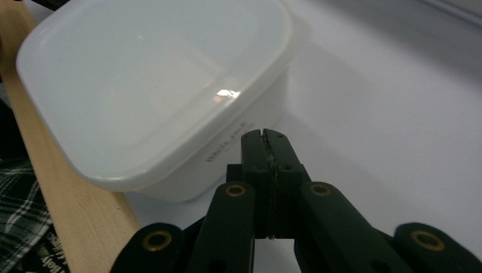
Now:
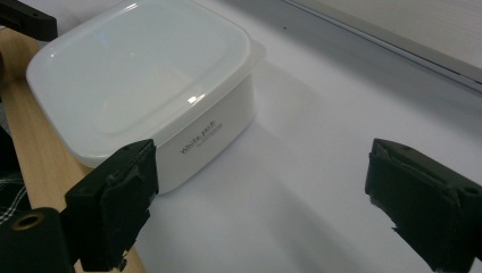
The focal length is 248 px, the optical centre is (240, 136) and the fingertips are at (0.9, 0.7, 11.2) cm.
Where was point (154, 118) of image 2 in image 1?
[179, 122]
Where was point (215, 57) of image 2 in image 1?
[249, 38]
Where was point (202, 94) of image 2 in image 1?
[236, 92]
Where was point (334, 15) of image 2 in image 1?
out of view
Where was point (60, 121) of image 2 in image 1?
[61, 129]
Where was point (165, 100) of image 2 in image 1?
[190, 97]
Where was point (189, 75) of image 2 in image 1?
[217, 64]
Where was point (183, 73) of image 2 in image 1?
[210, 61]
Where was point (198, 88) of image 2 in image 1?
[231, 80]
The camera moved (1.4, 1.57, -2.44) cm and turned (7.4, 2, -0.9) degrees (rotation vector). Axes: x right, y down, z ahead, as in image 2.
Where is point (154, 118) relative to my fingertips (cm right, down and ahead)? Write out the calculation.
Same point in image 1: (179, 122)
Lens distortion: small
Corrected for the turn = (179, 122) rotated by (-7.4, -2, 0.9) degrees = (170, 153)
Disparity in y = 153 − 118 = 35 px
Pixels from centre = 153 − 136 = 17 px
Depth = (focal length × move down − pixels from centre × move ahead) / disparity = (248 × 1.57 − 17 × (-2.44)) / 35 = (389.36 − (-41.48)) / 35 = 430.84 / 35 = 12.3 cm
Right of the camera = (x − centre x) × depth / focal length = (154 − 240) × 12.3 / 248 = -4.3 cm
Down from the camera = (y − centre y) × depth / focal length = (118 − 136) × 12.3 / 248 = -0.9 cm
From the fingertips = (right, down, depth) − fingertips = (-4.3, -0.9, 12.3) − (0.9, 0.7, 11.2) = (-5.2, -1.6, 1.1) cm
If I closed now, would that point be between the fingertips? no
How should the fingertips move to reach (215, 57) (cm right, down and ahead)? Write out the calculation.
Same point in image 1: (249, 38)
Lens distortion: small
Corrected for the turn = (249, 38) rotated by (-7.4, -2, 0.9) degrees = (241, 74)
Disparity in x = 241 − 215 = 26 px
Pixels from centre = 241 − 240 = 1 px
Depth = (focal length × move right − pixels from centre × move ahead) / disparity = (248 × 1.4 − 1 × (-2.44)) / 26 = (347.2 − (-2.44)) / 26 = 349.64 / 26 = 13.4 cm
Right of the camera = (x − centre x) × depth / focal length = (215 − 240) × 13.4 / 248 = -1.4 cm
Down from the camera = (y − centre y) × depth / focal length = (57 − 136) × 13.4 / 248 = -4.3 cm
From the fingertips = (right, down, depth) − fingertips = (-1.4, -4.3, 13.4) − (0.9, 0.7, 11.2) = (-2.3, -5.0, 2.2) cm
If I closed now, would that point be between the fingertips? no
